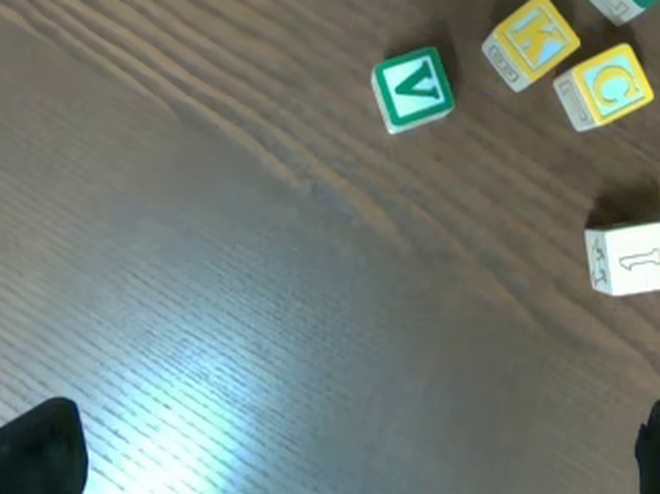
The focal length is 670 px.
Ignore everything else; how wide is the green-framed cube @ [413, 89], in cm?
3.3 cm

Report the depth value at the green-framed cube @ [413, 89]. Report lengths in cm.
30.2 cm

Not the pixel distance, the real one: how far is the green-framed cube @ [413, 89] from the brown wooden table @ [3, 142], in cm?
20.5 cm

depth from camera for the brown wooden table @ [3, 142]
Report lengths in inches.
13.0 in

